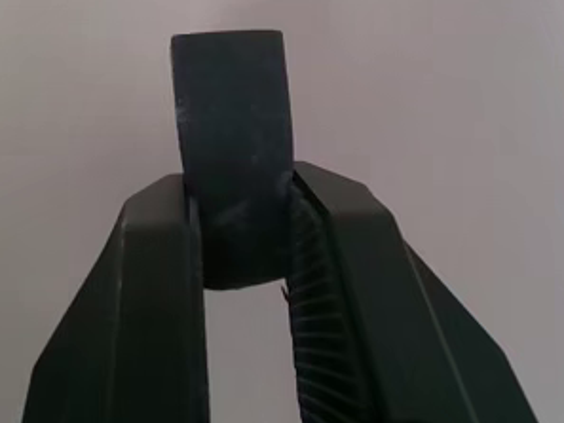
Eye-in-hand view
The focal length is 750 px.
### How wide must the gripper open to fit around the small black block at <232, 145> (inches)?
It measures about 0.5 in.

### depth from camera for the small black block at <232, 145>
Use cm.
Around 9.0 cm.

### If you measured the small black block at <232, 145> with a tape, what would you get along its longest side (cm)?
It's about 3.1 cm long.

